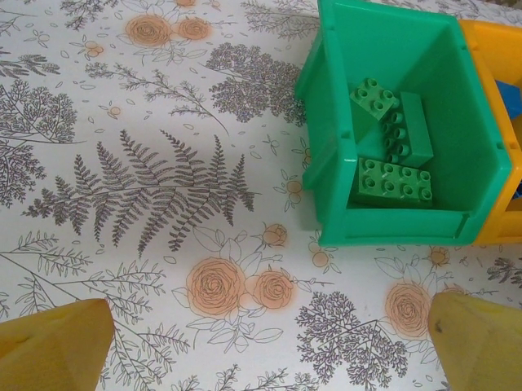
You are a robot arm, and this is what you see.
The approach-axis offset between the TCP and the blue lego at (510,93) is 24.9 centimeters.
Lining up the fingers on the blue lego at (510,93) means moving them 23.6 centimeters to the right and 2.9 centimeters up.
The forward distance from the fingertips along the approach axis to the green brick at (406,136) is 19.0 centimeters.
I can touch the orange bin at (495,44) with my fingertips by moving 20.0 centimeters to the right, 7.1 centimeters up and 23.7 centimeters forward.
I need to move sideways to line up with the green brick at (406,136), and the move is 11.7 centimeters to the right.
